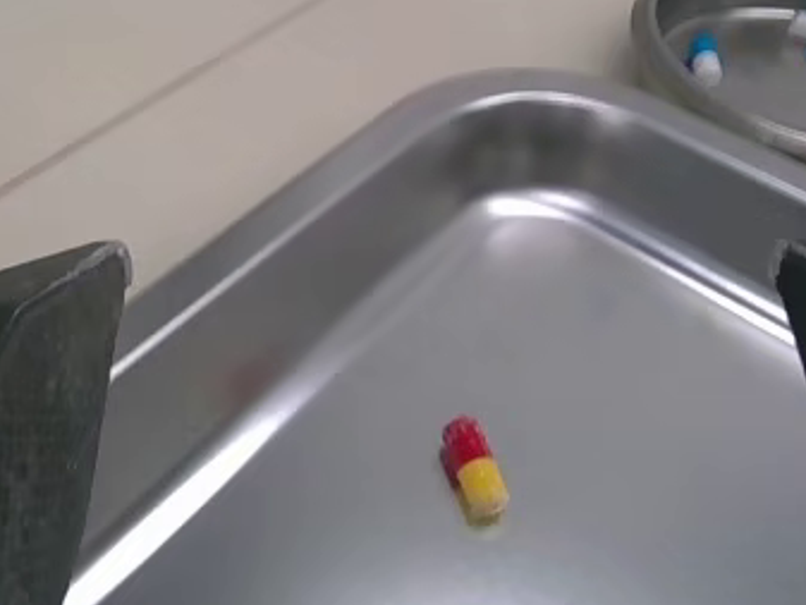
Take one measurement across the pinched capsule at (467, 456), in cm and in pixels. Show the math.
Physical span ≈ 1.9 cm
Edges: (453, 422), (493, 520)
Apparent span = √((493 - 453)² + (520 - 422)²) = 106 px
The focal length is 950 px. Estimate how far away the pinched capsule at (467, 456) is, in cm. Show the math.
Distance from the camera = focal length · physical span / apparent span = 950 · 1.9 / 106 = 17.0 cm
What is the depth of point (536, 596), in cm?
16.5
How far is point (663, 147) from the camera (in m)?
0.226
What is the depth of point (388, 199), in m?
0.210
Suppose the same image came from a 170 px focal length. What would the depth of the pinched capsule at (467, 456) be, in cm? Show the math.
Distance from the camera = focal length · physical span / apparent span = 170 · 1.9 / 106 = 3.0 cm
